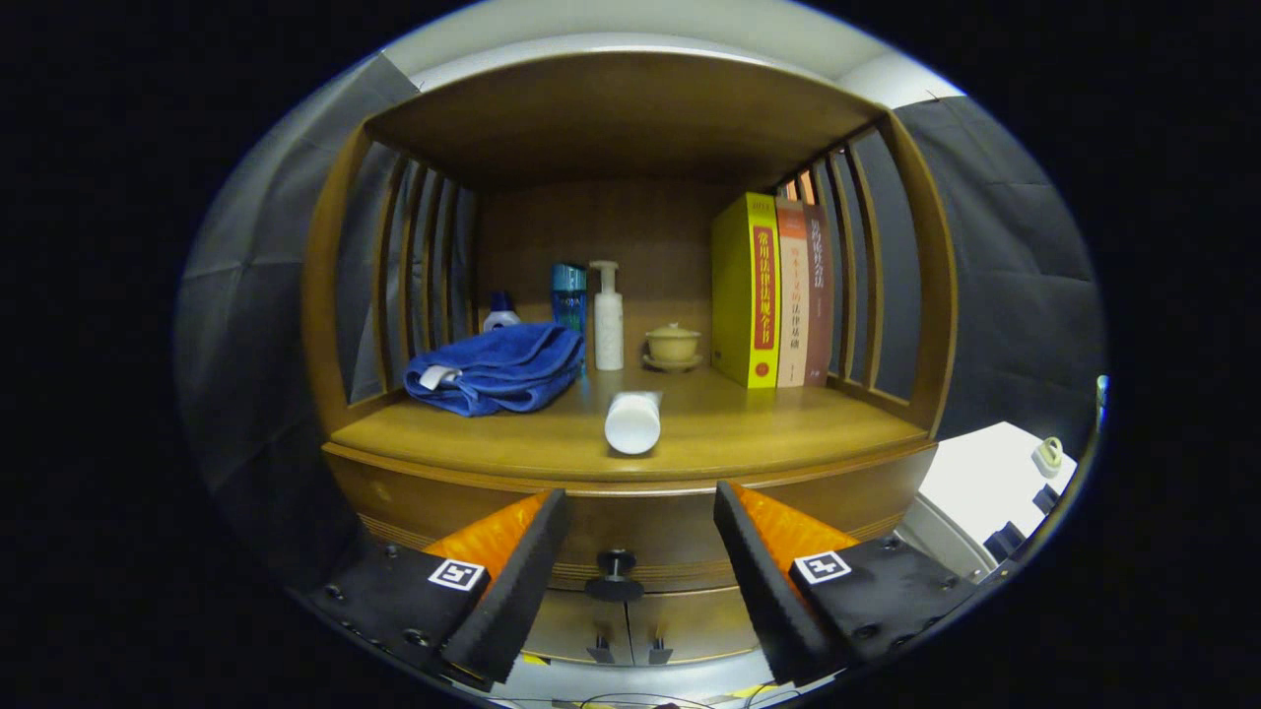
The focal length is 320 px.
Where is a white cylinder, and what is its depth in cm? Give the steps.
Location: (632, 421)
Edge pixels: (605, 423), (659, 423)
Size in the image = 659 - 605 = 54 px
Real size ≈ 3.5 cm
Depth = focal length × real size / size in the image = 320 × 3.5 / 54 = 20.7 cm
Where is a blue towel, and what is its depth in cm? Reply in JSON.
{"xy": [518, 362], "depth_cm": 32.5}
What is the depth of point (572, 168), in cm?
42.2
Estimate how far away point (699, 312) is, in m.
0.537
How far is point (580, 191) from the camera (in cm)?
49.6
